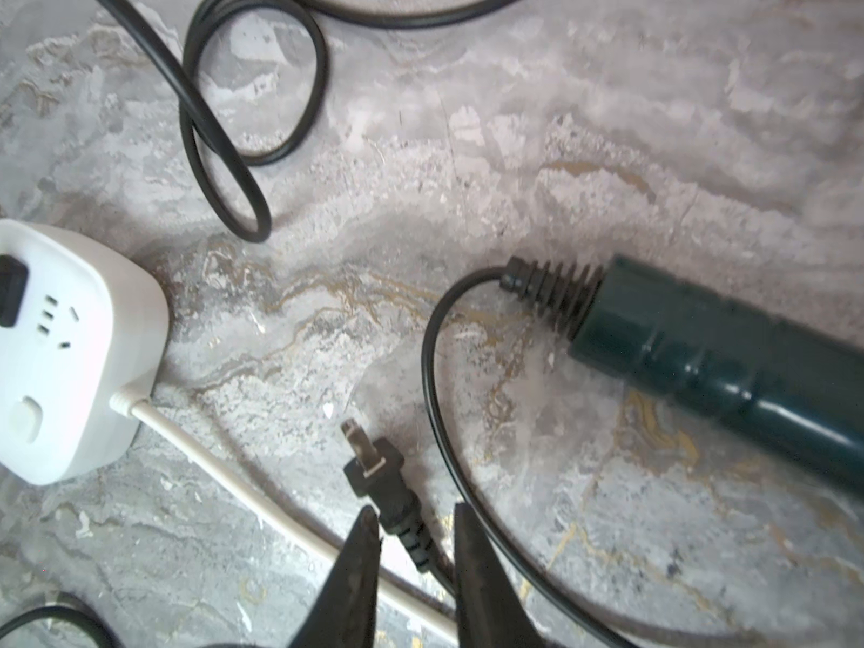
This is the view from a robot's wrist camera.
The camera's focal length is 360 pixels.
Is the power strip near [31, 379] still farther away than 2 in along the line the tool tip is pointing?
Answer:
Yes.
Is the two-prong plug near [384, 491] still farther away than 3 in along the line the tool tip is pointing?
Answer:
No.
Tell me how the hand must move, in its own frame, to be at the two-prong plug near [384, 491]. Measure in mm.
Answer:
14 mm to the left, then 23 mm down, then 29 mm forward.
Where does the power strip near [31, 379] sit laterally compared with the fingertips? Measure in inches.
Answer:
6.8 in to the left.
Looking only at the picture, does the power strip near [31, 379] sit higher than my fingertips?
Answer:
Yes.
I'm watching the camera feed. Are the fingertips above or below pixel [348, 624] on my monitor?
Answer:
Above.
